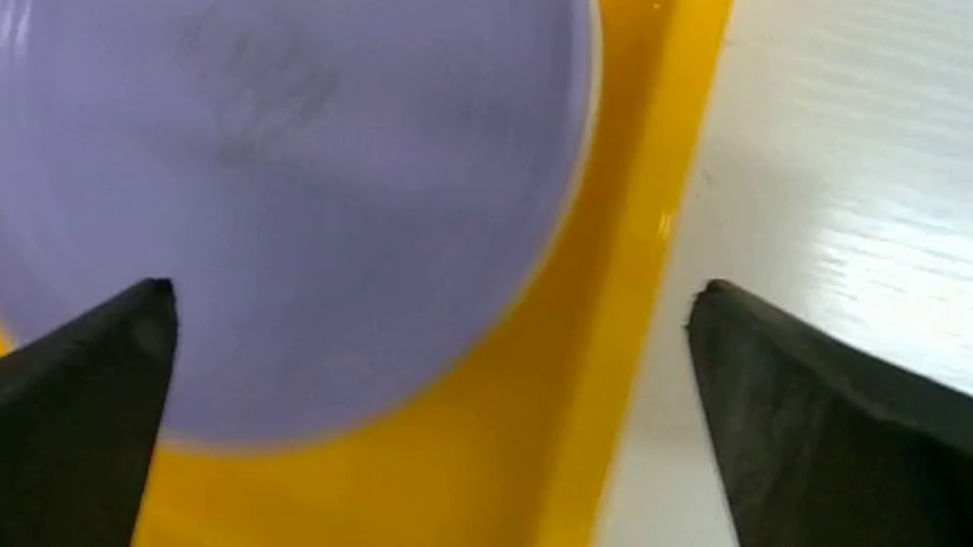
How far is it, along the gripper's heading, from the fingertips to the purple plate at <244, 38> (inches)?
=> 3.7 in.
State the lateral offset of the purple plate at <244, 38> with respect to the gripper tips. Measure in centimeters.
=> That's 4.9 cm left.
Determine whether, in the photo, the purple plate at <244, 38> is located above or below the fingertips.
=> The purple plate at <244, 38> appears above the fingertips in the photo.
